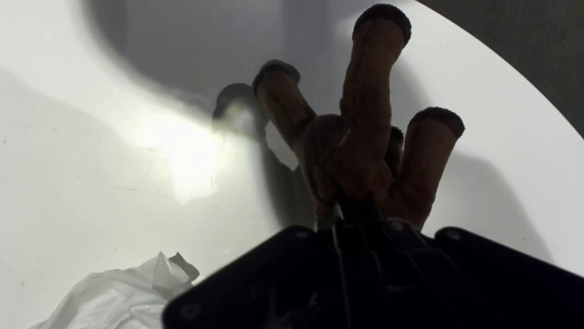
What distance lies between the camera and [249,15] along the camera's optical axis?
0.304 metres

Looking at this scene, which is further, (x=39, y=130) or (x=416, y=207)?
(x=39, y=130)

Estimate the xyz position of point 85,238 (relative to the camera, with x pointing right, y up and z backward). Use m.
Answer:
(-0.173, -0.060, -0.279)

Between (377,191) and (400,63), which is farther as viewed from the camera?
(400,63)

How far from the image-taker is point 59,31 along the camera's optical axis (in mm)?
290

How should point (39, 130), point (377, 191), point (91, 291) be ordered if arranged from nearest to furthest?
point (377, 191), point (91, 291), point (39, 130)

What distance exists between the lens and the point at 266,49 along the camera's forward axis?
0.995 feet

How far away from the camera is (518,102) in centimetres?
31.0

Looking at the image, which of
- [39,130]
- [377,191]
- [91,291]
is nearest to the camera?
[377,191]

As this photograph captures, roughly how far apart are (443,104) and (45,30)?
1.167 ft

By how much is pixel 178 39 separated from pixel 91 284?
0.211 metres

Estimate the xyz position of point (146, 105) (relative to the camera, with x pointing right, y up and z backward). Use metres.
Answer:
(-0.128, 0.053, -0.292)

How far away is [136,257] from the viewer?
0.282m

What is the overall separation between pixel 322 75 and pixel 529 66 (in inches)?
46.49

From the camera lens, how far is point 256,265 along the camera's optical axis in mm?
103

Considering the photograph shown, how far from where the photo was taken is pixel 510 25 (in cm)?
115.4

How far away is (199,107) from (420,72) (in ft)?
0.666

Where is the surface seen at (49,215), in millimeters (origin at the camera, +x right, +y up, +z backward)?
(-202, -41, -278)

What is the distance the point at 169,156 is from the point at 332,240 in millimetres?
213

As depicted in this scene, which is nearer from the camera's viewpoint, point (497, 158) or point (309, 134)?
point (309, 134)

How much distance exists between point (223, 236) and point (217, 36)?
0.178 meters

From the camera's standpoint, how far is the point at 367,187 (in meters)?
0.154

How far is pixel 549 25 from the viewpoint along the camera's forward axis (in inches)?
45.75
